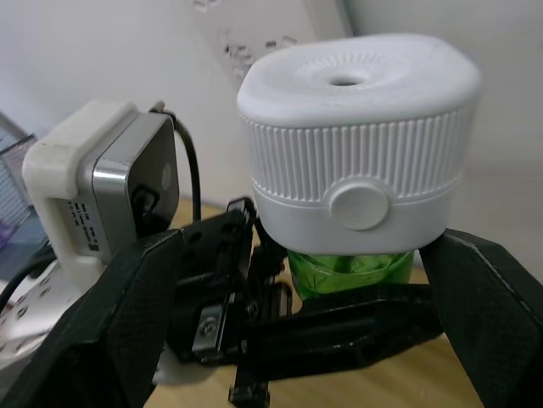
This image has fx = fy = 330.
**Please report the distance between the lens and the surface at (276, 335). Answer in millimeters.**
Roughly 109 millimeters

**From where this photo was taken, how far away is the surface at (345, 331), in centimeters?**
Roughly 10.0 centimeters

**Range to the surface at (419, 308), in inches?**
Roughly 3.8 inches

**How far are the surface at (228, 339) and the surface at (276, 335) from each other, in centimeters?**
Roughly 1.6 centimeters

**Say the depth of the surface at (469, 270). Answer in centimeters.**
Roughly 7.4 centimeters

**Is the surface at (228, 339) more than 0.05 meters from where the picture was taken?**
Yep

